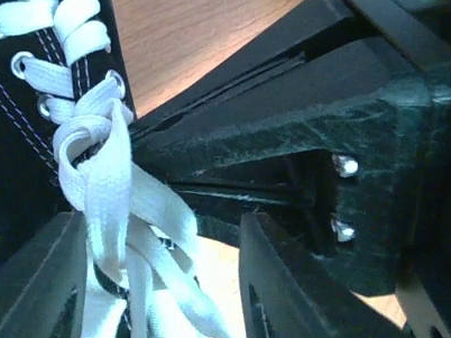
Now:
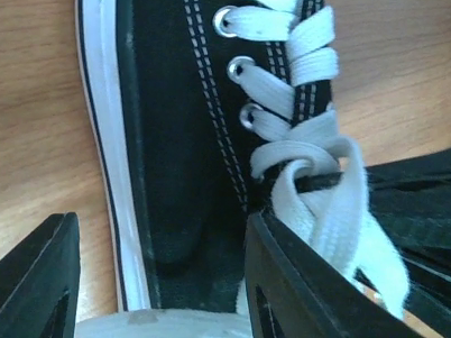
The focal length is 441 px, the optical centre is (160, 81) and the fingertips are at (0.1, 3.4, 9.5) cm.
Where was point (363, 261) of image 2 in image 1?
[134, 206]
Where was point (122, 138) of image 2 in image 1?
out of view
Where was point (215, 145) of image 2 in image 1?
[25, 144]
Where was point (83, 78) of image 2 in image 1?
out of view
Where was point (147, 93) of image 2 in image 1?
out of view
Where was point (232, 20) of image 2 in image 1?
out of view
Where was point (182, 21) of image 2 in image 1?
out of view
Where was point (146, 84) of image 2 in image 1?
out of view
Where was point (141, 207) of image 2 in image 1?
out of view
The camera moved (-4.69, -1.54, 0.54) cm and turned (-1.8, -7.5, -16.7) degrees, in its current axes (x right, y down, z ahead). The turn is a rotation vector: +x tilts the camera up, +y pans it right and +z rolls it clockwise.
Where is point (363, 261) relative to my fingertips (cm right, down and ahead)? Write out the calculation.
In image 1: (134, 206)
Lens distortion: small
Without the rotation = (134, 206) rotated by (1.8, 7.5, 16.7) degrees = (159, 187)
Shift in x = 159 - 363 = -204 px
Pixels from centre = 159 - 160 = -1 px
Depth = (focal length * move right - pixels from centre * move ahead) / shift = (441 * (-4.69) - (-1) * 0.54) / (-204) = (-2068.29 - (-0.54)) / (-204) = -2067.75 / (-204) = 10.1 cm
Right of the camera = (x - centre x) * depth / focal length = (363 - 160) * 10.1 / 441 = 4.6 cm
Down from the camera = (y - centre y) * depth / focal length = (261 - 81) * 10.1 / 441 = 4.1 cm
Offset = (right, down, depth) - fingertips = (4.6, 4.1, 10.1) - (0.1, 3.4, 9.5) = (4.5, 0.7, 0.6) cm
Between the fingers? maybe
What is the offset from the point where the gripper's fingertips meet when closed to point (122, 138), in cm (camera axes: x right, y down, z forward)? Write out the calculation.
In image 1: out of view, so can't triangulate
Depth by eye ≈ 12.6 cm
Right of the camera = (x - centre x) * depth / focal length = (122 - 160) * 12.6 / 441 = -1.1 cm
Down from the camera = (y - centre y) * depth / focal length = (138 - 81) * 12.6 / 441 = 1.6 cm
Offset = (right, down, depth) - fingertips = (-1.1, 1.6, 12.6) - (0.1, 3.4, 9.5) = (-1.2, -1.8, 3.1) cm
Between the fingers? no
